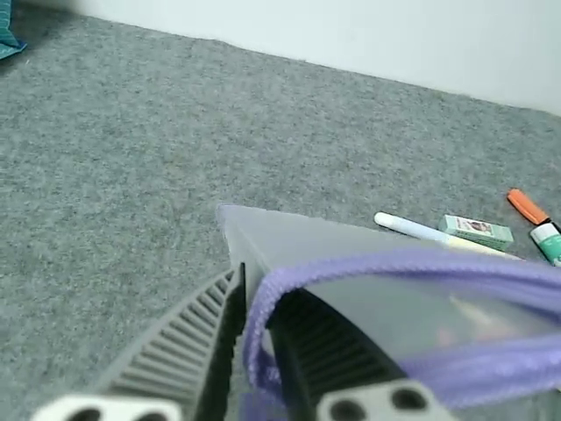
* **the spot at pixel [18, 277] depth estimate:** 267 millimeters
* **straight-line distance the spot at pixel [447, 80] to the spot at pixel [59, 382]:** 510 millimeters
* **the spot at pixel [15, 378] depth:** 229 millimeters
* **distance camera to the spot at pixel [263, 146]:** 389 millimeters
